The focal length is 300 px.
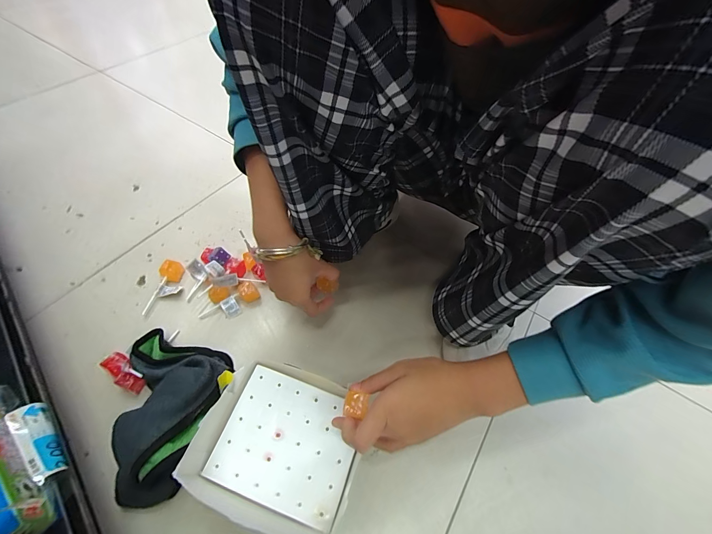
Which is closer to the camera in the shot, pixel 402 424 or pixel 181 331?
pixel 402 424

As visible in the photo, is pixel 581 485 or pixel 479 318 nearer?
pixel 479 318

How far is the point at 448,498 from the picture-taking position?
350 mm

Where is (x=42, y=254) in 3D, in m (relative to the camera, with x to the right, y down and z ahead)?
(-0.515, -0.020, 0.499)

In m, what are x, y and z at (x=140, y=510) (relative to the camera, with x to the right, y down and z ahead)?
(-0.231, 0.261, 0.326)

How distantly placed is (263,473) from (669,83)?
16.43 inches

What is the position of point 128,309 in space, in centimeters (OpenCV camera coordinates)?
(-34.5, 6.5, 46.1)

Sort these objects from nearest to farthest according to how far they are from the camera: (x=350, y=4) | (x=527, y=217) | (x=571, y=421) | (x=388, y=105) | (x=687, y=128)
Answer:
1. (x=687, y=128)
2. (x=350, y=4)
3. (x=527, y=217)
4. (x=388, y=105)
5. (x=571, y=421)

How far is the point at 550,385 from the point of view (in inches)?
9.77

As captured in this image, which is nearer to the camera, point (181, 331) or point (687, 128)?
point (687, 128)

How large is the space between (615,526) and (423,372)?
306 millimetres

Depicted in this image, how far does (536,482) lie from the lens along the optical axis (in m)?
0.363

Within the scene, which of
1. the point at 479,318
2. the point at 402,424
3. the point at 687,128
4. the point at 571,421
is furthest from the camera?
the point at 571,421

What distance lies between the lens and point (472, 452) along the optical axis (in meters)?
0.376

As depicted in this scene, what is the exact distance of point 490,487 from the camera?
0.356 m

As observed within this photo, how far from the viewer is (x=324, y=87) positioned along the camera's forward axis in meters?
0.209

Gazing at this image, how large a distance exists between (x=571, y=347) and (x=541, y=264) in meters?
0.092

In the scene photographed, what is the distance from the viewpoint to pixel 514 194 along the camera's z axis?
201 mm

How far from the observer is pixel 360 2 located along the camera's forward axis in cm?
17.0

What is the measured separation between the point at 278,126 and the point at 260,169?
0.357 feet

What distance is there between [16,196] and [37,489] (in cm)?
57.2

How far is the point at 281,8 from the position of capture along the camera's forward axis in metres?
0.167

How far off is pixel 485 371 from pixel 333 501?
0.210 m
